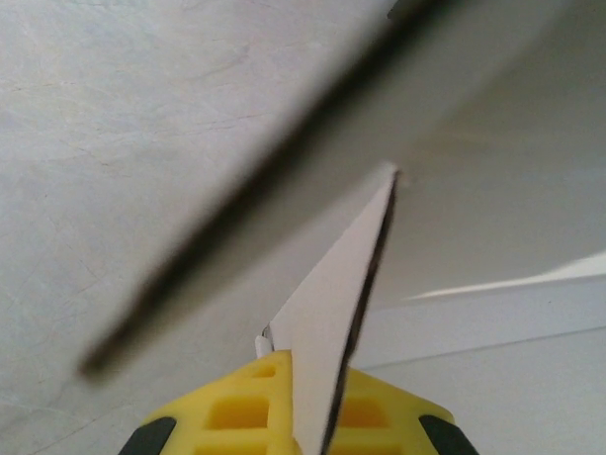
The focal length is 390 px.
### i need the depth for pixel (347,169)
It's 0.234 meters away.

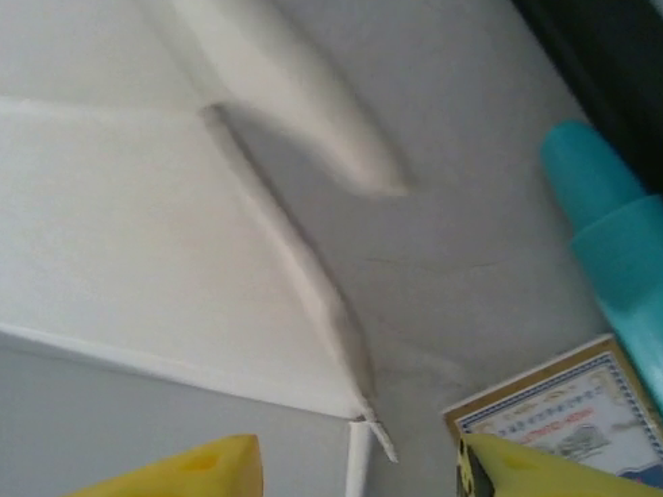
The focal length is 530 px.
### i need the depth for pixel (601,397)
It's 0.157 meters away.

